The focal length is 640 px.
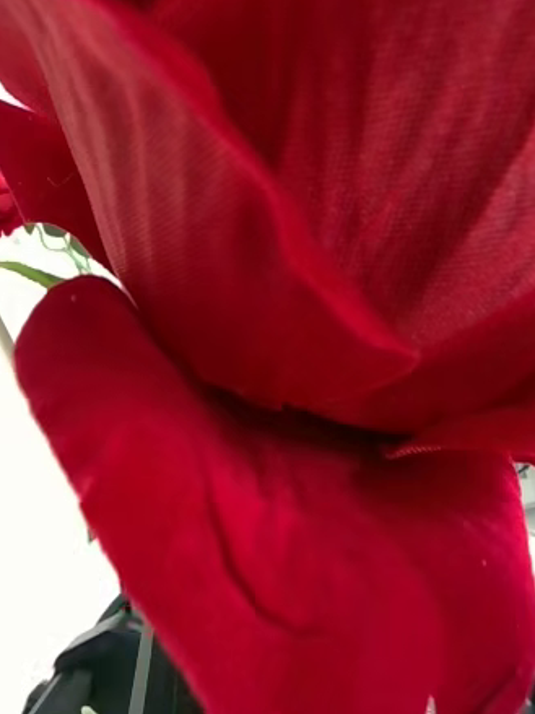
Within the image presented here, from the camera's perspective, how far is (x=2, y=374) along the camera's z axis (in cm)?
59.2

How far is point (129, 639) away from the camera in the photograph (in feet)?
0.739

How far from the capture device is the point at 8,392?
0.593m

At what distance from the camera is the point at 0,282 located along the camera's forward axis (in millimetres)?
622

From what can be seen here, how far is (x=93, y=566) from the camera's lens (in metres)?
0.659

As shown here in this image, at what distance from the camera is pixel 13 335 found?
61.6 centimetres

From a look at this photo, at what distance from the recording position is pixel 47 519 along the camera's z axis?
0.605 m
